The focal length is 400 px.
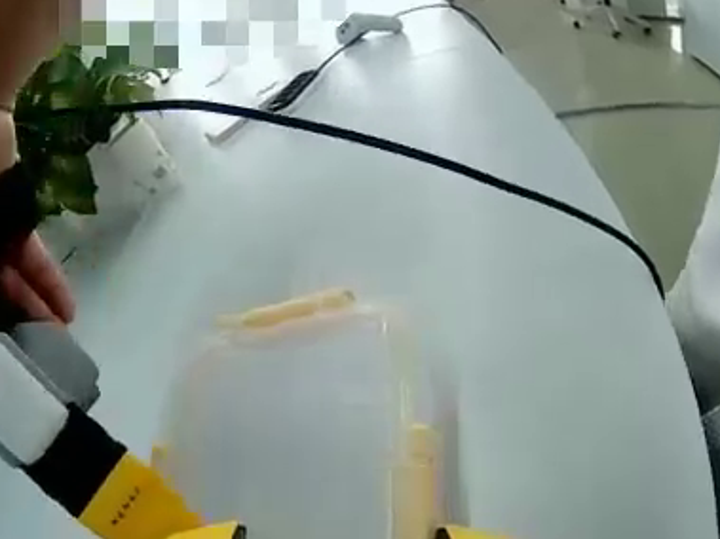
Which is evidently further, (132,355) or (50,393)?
(132,355)

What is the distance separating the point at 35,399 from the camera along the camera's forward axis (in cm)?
7.9

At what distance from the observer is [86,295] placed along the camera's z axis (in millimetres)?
469

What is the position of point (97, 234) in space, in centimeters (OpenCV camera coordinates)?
(-45.1, -8.1, 59.3)

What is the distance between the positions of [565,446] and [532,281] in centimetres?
9.7

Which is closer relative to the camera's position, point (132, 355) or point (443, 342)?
point (443, 342)

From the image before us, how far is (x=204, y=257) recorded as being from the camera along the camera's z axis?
37.3cm

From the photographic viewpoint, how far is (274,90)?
0.648 metres

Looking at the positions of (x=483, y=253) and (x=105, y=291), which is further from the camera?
(x=105, y=291)

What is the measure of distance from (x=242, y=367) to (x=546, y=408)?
7.51 inches

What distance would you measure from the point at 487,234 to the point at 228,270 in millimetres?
215

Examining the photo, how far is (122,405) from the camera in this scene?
28.9cm

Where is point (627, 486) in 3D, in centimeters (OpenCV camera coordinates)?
(12.0, 8.8, 12.7)

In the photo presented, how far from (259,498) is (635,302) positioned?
0.770ft

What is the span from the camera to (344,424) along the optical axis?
0.201 m

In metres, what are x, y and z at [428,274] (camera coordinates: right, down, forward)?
(0.042, 0.002, 0.249)

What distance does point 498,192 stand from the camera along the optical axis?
0.897 feet

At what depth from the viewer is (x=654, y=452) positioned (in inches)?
5.17

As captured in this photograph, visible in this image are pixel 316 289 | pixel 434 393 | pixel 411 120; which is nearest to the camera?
pixel 434 393

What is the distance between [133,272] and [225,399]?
0.274 metres

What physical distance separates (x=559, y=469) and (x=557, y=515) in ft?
0.069

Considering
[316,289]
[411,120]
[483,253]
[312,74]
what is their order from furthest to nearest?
[312,74] → [411,120] → [316,289] → [483,253]

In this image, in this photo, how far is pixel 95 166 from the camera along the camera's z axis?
1.551 feet
